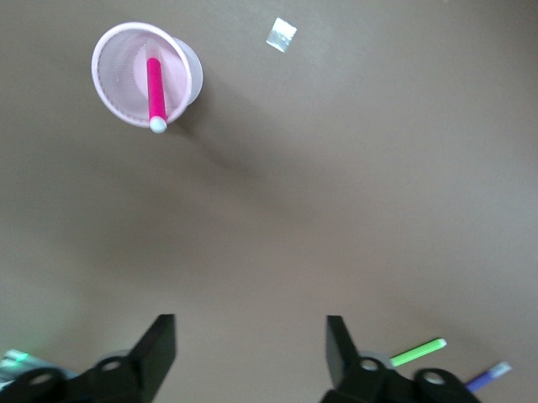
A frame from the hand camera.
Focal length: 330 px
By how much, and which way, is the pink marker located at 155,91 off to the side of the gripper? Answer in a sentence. The side-to-side move that centers the gripper on the pink marker located at 155,91 is 0.11 m left.
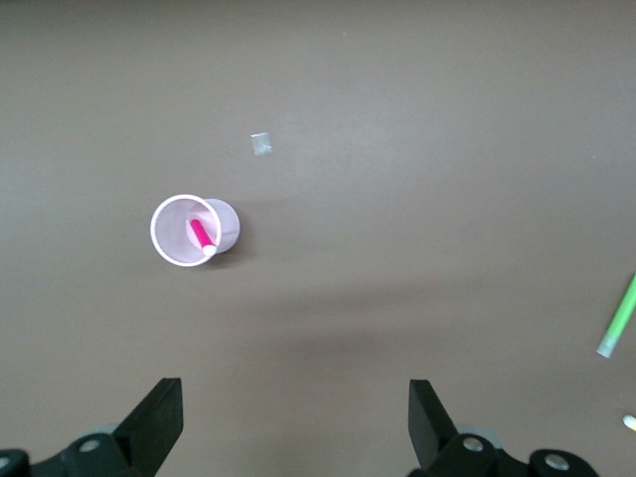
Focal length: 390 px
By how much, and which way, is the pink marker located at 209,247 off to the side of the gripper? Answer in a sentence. The side-to-side move that centers the gripper on the pink marker located at 209,247 is 0.13 m left.
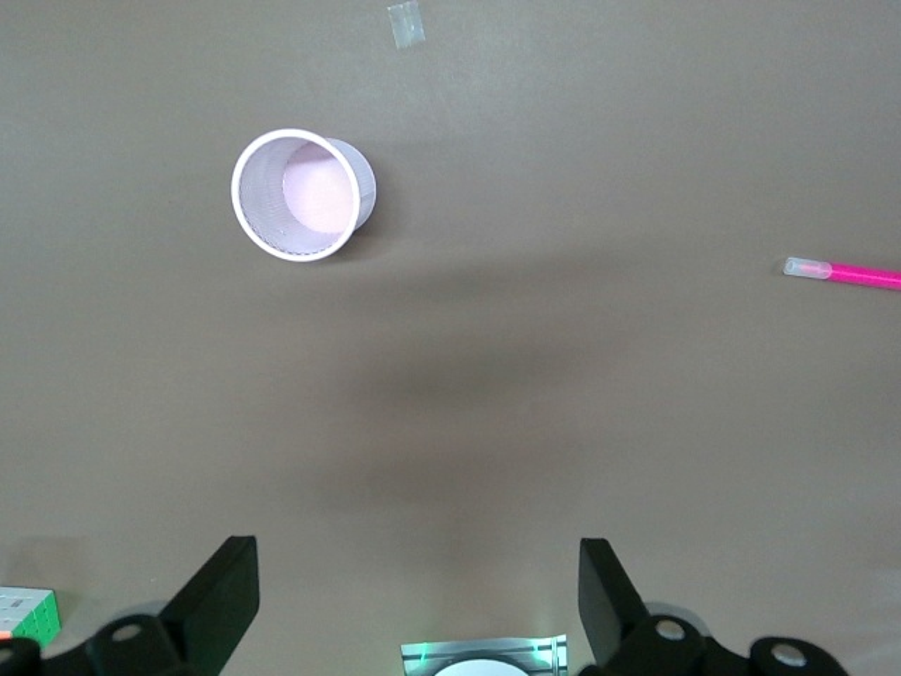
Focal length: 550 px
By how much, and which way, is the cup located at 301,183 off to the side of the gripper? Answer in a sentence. The side-to-side move that centers the gripper on the cup located at 301,183 is 0.12 m left.
